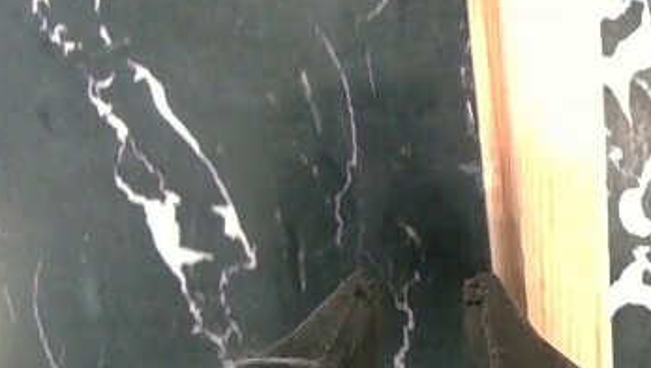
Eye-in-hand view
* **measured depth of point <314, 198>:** 0.158 metres
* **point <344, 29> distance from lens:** 0.147 metres
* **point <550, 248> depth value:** 0.156 metres
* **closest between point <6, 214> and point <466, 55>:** Point <466, 55>
